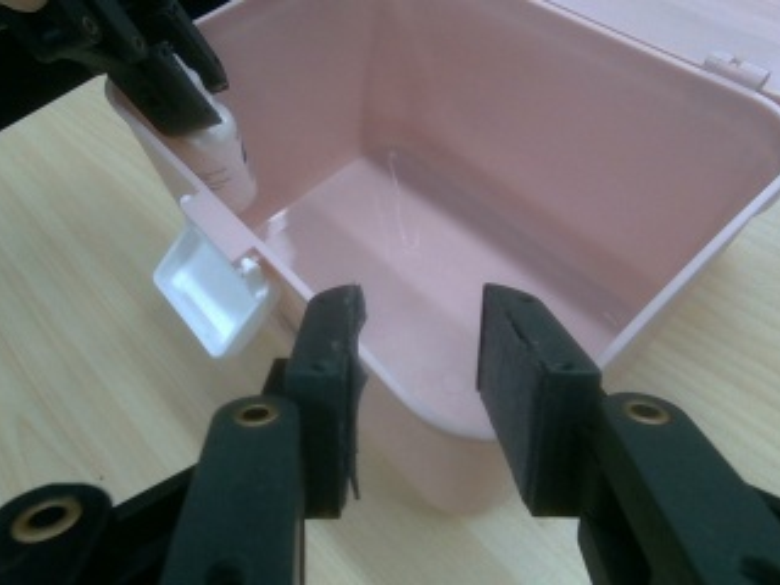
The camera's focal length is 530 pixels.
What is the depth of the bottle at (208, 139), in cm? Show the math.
Physical size ≈ 2.5 cm
Endpoints: (182, 148), (237, 130)
Apparent size = √((237 - 182)² + (148 - 130)²) = 58 px
Depth = focal length × physical size / apparent size = 530 × 2.5 / 58 = 22.8 cm
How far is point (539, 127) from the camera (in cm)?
25.2
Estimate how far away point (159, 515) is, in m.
0.062
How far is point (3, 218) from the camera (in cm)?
35.6
